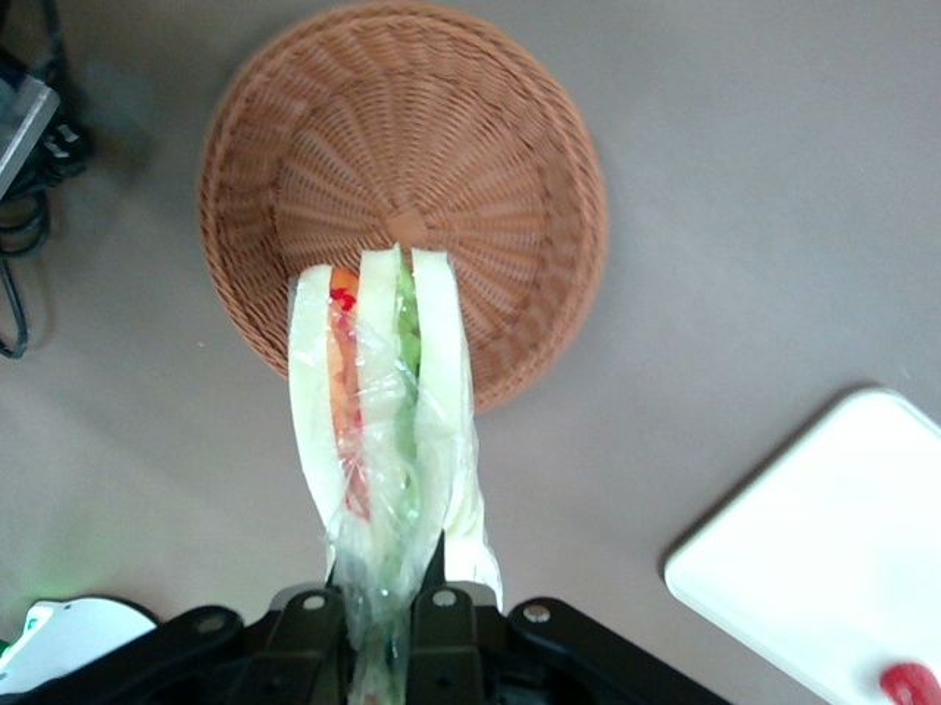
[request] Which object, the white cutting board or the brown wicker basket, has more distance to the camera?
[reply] The white cutting board
